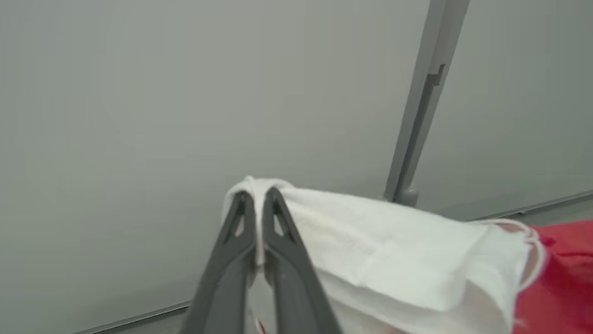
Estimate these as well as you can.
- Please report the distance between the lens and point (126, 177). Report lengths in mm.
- 367 millimetres
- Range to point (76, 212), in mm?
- 363 millimetres
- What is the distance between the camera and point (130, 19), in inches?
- 11.2 inches
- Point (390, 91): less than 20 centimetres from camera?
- nope
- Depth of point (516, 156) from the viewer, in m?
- 0.670 metres
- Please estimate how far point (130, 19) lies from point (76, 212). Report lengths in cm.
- 25.1 centimetres
